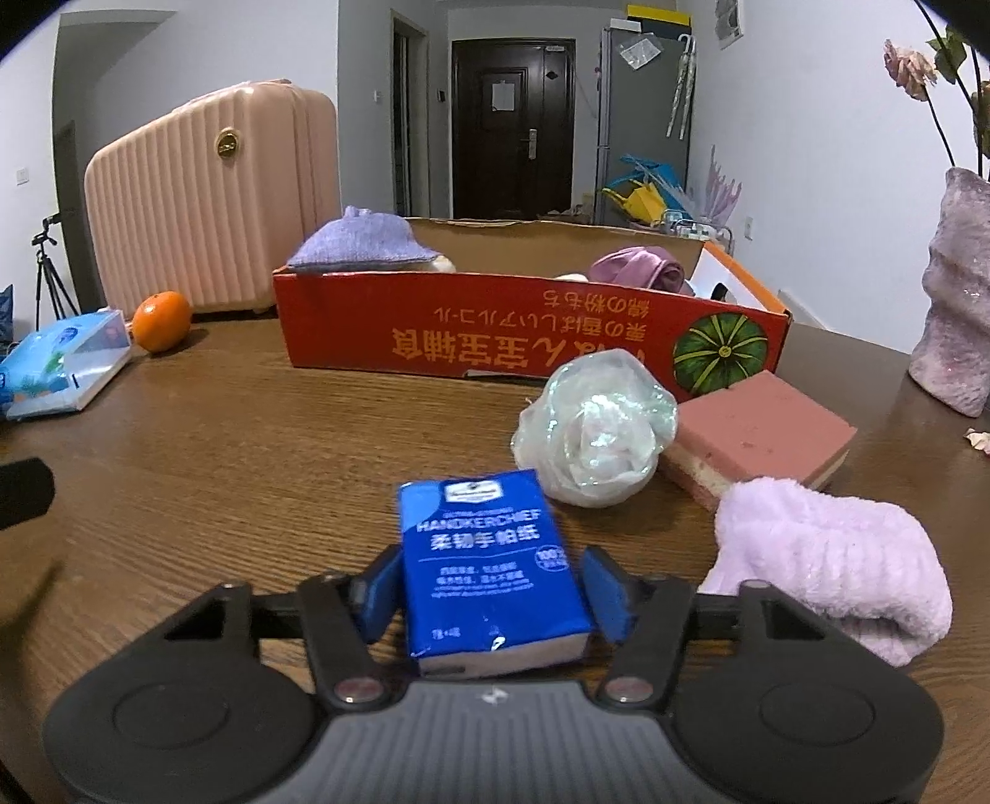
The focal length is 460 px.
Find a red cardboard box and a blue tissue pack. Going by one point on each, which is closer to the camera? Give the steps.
Red cardboard box: at (526, 334), depth ≈ 25.8 cm
Blue tissue pack: at (489, 563), depth ≈ 13.9 cm
Compare the depths: 13.9 < 25.8
Answer: blue tissue pack
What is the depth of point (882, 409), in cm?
27.8
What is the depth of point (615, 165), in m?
2.34
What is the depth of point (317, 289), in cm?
26.3
